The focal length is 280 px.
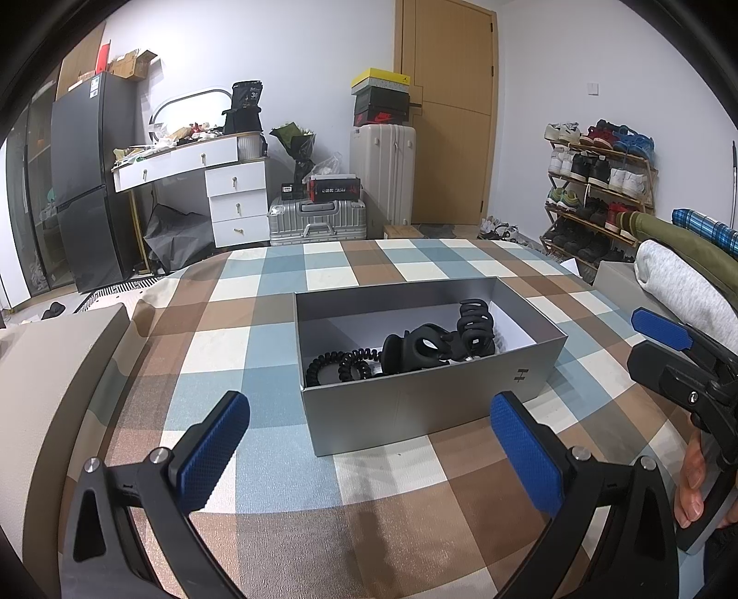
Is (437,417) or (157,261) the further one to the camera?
(157,261)

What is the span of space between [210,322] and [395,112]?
5.247 feet

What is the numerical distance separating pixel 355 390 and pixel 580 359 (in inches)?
9.93

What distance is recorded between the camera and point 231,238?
1.425 metres

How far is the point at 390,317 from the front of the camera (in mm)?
226

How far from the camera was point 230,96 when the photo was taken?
122.8 centimetres

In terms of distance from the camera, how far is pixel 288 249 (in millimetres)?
452

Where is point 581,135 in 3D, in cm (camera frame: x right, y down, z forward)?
(110.2, -93.1, 93.1)

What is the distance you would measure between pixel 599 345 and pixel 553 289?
13.9 centimetres

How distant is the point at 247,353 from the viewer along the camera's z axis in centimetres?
23.5

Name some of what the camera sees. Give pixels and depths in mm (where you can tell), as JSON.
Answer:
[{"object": "fridge", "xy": [87, 184]}, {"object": "wooden door", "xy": [452, 110], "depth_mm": 1667}, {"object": "white drawer desk", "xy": [230, 184], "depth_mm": 1249}, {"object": "shoe rack", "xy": [599, 194], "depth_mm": 1054}, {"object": "checked cloth", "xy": [286, 466], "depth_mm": 150}, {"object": "grey open box", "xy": [415, 406], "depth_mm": 152}]

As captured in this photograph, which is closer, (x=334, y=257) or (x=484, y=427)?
(x=484, y=427)

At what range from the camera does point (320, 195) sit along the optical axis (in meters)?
1.223

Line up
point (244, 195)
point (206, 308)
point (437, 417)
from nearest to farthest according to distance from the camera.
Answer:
point (437, 417), point (206, 308), point (244, 195)

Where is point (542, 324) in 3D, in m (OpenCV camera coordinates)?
(0.135, 0.008, 0.192)

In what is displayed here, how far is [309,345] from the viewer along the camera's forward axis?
218mm

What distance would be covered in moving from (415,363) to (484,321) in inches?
2.72

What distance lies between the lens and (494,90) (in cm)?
160.4
